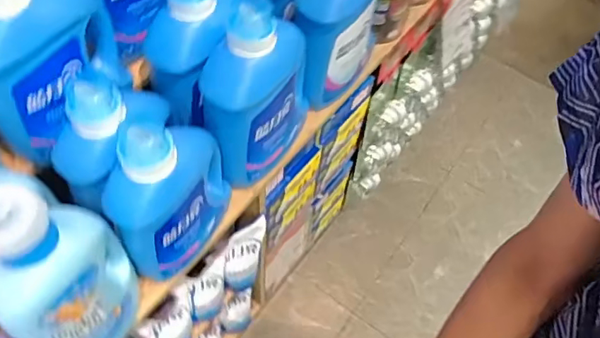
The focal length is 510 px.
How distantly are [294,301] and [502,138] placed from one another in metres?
0.956

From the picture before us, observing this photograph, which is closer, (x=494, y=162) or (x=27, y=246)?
(x=27, y=246)

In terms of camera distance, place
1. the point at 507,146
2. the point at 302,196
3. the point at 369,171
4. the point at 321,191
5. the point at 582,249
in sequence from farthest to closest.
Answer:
the point at 507,146, the point at 369,171, the point at 321,191, the point at 302,196, the point at 582,249

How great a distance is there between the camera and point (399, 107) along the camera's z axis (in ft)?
3.746

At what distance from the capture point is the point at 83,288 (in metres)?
0.521

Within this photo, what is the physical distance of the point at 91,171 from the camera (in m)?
0.620

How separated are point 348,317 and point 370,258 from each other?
20.2 cm

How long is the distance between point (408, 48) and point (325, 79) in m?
0.344

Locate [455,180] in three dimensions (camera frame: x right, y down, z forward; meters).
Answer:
(0.517, 0.039, 1.692)

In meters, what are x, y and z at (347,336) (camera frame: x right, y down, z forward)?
(0.130, 0.458, 1.387)

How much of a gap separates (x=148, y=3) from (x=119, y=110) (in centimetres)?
20.7

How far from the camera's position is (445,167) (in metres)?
1.701

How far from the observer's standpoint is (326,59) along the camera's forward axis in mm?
815

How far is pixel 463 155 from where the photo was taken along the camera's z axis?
1727mm

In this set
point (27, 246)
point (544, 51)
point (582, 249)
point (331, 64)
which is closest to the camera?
point (582, 249)

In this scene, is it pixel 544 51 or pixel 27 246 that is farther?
pixel 544 51

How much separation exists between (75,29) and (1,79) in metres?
0.095

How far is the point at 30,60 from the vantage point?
56.5 centimetres

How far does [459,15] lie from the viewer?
1.242 m

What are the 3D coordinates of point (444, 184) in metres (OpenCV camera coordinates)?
(0.479, 0.051, 1.681)

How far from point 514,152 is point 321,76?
118.4 cm

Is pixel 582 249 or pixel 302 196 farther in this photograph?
pixel 302 196

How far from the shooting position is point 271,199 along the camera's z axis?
925 millimetres
